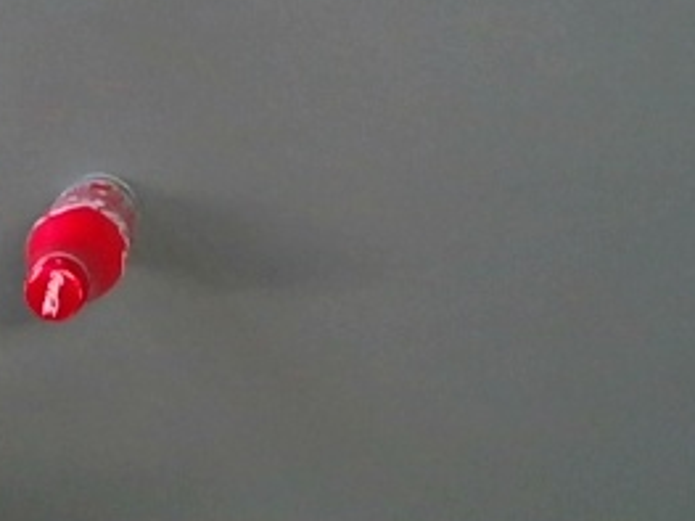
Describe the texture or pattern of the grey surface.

plain and smooth

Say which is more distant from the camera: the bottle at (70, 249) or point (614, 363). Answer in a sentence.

The more distant is point (614, 363).

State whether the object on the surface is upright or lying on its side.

It appears to be standing upright.

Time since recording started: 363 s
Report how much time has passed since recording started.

363 s

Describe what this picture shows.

A bright red object with a rounded, shiny tip and a clear-looking base stands on a plain grey surface, near the left edge of the view.

